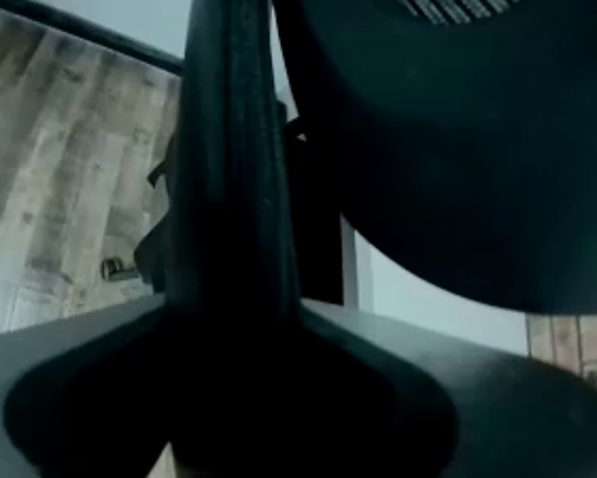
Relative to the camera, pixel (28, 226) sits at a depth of seventy-five centimetres.
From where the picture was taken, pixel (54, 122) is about eighty centimetres away.
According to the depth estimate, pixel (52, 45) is seventy-eight centimetres from the camera.
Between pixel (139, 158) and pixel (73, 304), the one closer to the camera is pixel (73, 304).
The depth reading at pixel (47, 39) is seventy-seven centimetres.
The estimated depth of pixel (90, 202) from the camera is eighty-seven centimetres.
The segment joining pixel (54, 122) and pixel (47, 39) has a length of thirty-five centimetres.
